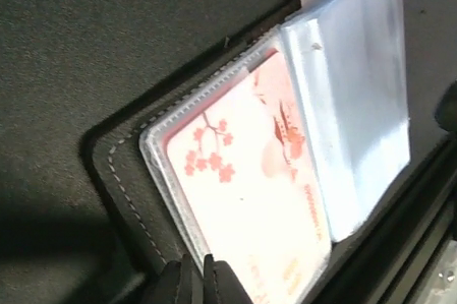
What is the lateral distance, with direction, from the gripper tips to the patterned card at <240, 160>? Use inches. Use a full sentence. To be in line with the patterned card at <240, 160>, the fingertips should slide 0.5 inches right.
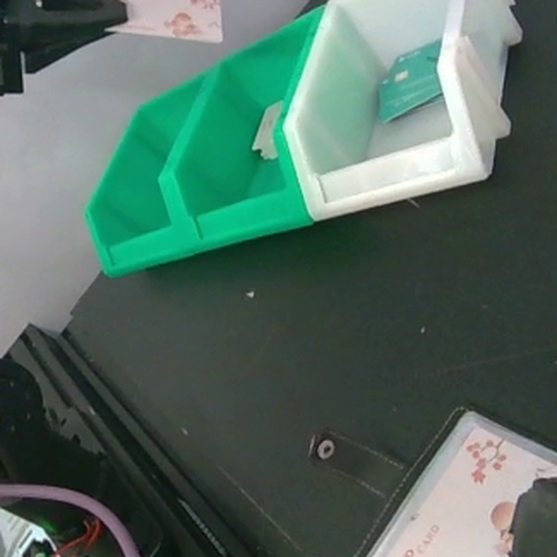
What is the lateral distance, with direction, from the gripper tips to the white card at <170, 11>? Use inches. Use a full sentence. To be in line with the white card at <170, 11>, the fingertips should slide 0.7 inches left.
